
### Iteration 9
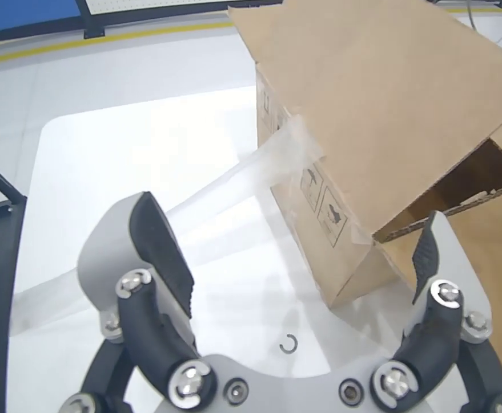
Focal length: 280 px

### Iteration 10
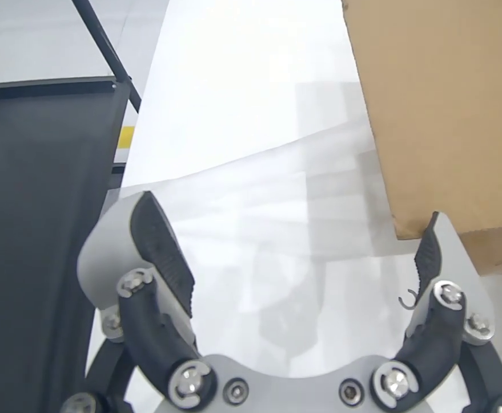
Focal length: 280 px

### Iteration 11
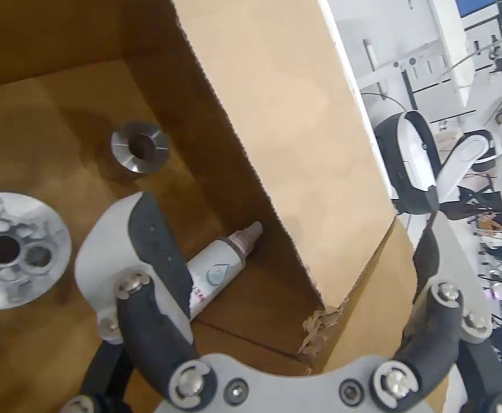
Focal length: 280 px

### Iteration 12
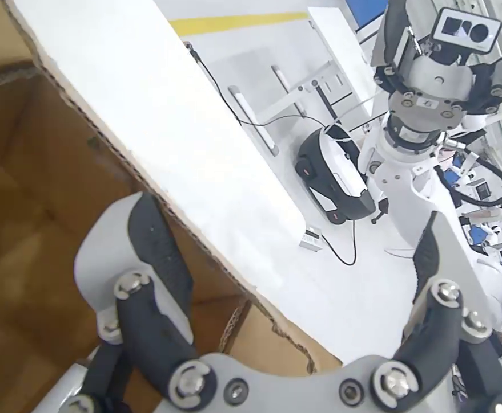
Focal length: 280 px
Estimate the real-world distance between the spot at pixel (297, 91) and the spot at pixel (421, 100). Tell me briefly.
Just about 129.1 cm.
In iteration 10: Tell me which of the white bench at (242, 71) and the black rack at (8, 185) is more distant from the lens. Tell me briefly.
The black rack, by depth.
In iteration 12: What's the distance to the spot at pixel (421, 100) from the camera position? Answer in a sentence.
I'd estimate 23.3 cm.
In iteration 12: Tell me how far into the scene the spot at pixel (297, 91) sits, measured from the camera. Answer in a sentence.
I'd say 141.5 cm.
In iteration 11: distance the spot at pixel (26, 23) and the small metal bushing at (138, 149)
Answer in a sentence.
It's about 8.9 cm.
